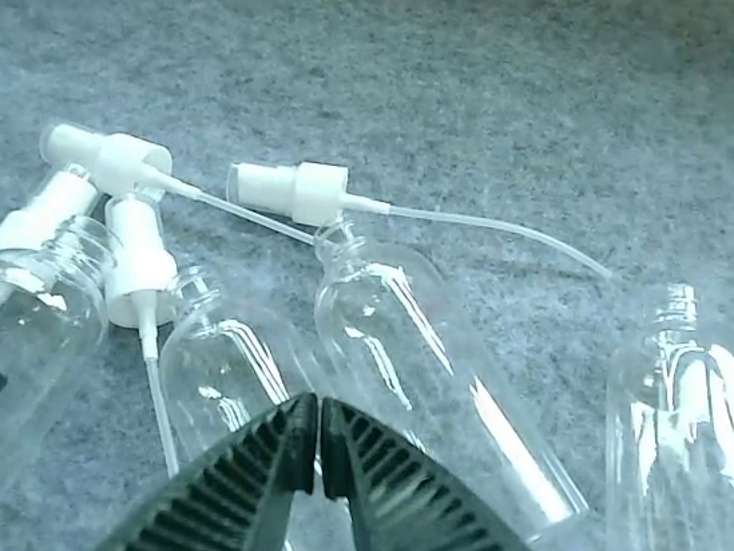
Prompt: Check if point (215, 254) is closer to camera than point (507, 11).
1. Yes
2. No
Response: 1. Yes

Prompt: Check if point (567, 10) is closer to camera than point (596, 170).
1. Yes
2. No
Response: 2. No

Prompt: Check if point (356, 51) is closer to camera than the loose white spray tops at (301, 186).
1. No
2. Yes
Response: 1. No

